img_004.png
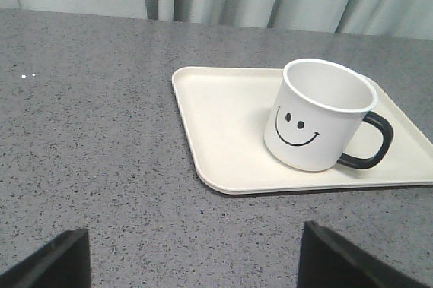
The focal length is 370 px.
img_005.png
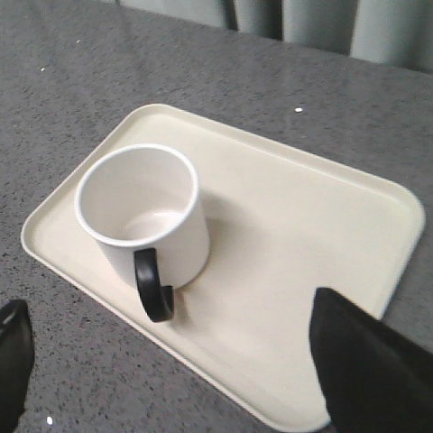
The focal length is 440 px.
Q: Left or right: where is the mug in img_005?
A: Left
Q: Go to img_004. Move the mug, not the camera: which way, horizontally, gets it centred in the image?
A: Left
